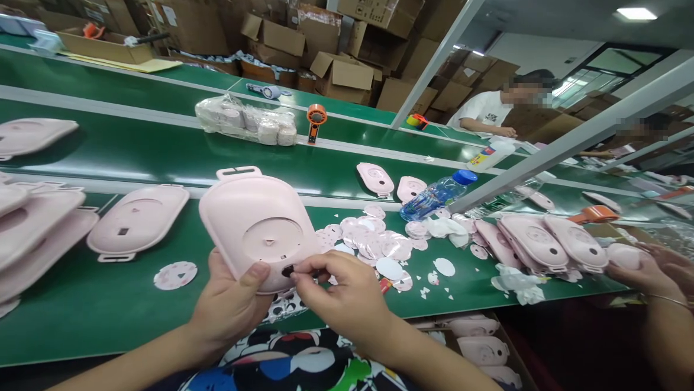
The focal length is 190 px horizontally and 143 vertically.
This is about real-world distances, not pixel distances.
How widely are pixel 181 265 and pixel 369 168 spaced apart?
0.523m

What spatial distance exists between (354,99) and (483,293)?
6.230 ft

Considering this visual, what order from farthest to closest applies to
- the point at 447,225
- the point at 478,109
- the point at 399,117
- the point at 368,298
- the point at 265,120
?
the point at 478,109 > the point at 399,117 > the point at 265,120 > the point at 447,225 > the point at 368,298

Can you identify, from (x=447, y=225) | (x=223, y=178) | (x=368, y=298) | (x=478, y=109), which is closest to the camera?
(x=368, y=298)

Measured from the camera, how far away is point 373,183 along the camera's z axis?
0.546 meters

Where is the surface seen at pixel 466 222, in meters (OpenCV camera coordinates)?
(0.349, 0.104, 0.535)

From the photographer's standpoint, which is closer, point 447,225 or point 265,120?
point 447,225

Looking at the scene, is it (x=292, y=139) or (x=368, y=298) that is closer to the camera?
(x=368, y=298)

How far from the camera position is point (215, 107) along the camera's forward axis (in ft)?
1.727

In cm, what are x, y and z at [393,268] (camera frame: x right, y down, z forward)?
(9.8, 20.1, 37.7)

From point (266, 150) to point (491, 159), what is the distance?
0.909 metres

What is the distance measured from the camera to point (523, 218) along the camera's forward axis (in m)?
0.497

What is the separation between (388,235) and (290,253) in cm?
28.1

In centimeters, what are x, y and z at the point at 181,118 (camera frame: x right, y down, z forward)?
(-53.2, -32.7, 61.7)

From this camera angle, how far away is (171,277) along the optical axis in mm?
282

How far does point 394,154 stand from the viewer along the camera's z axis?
76.2 centimetres

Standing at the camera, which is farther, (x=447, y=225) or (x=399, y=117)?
(x=399, y=117)

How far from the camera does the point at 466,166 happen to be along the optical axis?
873 mm

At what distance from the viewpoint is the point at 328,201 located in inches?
18.75

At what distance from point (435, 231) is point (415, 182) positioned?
22.1 centimetres

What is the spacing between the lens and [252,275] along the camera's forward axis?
0.549 ft

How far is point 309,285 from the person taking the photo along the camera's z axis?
0.582ft

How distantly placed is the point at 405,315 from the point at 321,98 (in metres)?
1.229
